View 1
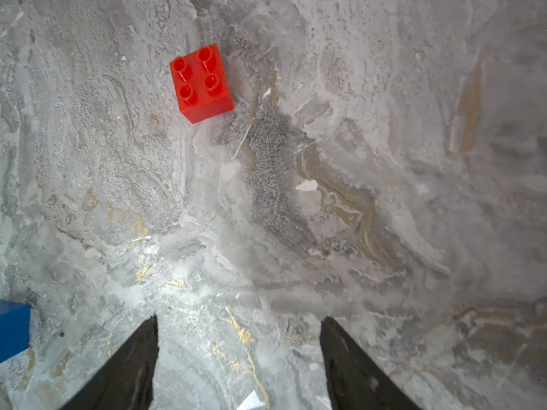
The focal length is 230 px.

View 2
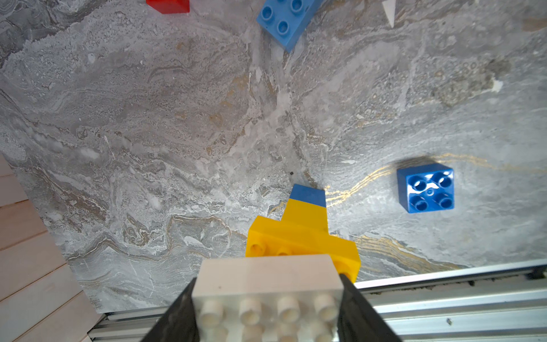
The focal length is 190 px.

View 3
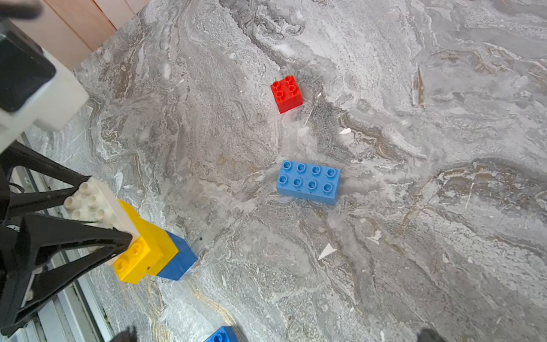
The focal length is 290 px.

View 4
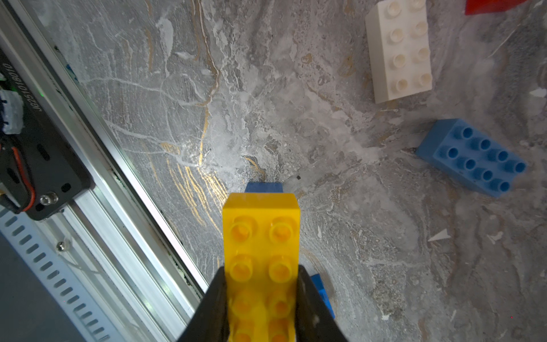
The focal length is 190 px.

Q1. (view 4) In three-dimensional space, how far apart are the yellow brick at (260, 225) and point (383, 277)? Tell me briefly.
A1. Best guess: 18.6 cm.

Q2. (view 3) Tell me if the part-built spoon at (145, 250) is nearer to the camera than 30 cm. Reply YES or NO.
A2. YES

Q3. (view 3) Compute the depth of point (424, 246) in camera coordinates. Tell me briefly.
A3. Close to 26.7 cm.

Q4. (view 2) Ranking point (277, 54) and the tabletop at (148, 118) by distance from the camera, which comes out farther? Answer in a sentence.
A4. The tabletop at (148, 118) is more distant.

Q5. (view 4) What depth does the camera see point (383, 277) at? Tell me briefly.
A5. Estimated at 19.1 cm.

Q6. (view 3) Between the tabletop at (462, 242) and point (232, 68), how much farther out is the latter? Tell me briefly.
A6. Approximately 18.1 cm.

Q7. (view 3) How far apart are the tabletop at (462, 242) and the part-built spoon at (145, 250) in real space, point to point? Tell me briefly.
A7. roughly 28.1 cm

